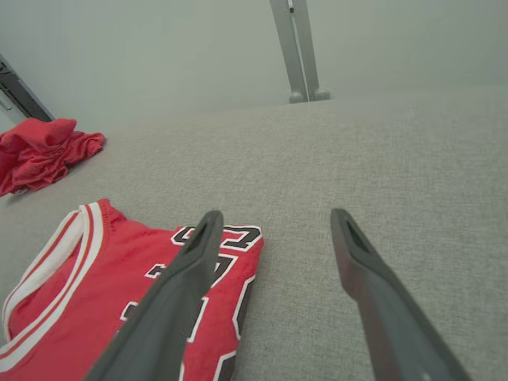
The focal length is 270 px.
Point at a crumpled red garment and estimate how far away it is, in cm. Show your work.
Location: (34, 155)
Endpoints: (22, 121), (52, 183)
Span in the image = √((52 - 22)² + (183 - 121)²) = 69 px
Real span ≈ 10.3 cm
Depth = focal length × real span / span in the image = 270 × 10.3 / 69 = 40.3 cm
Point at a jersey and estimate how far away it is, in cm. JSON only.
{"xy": [97, 284], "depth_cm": 20.9}
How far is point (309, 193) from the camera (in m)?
0.248
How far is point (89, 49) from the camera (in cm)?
80.1
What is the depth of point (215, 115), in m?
0.459
